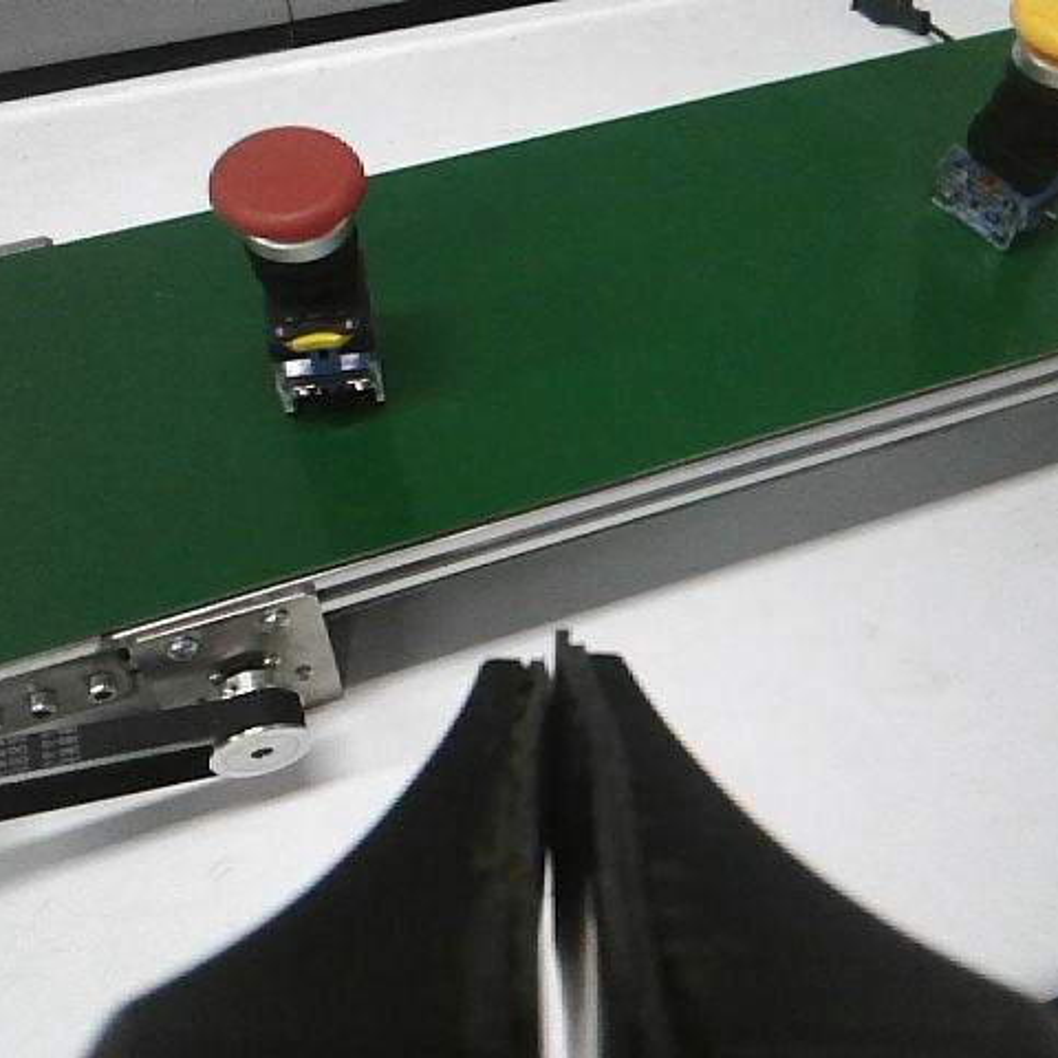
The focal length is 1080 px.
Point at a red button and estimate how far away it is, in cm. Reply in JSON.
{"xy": [287, 186], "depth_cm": 26.0}
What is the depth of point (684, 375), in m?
0.327
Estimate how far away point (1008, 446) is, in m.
0.399
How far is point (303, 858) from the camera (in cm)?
31.5
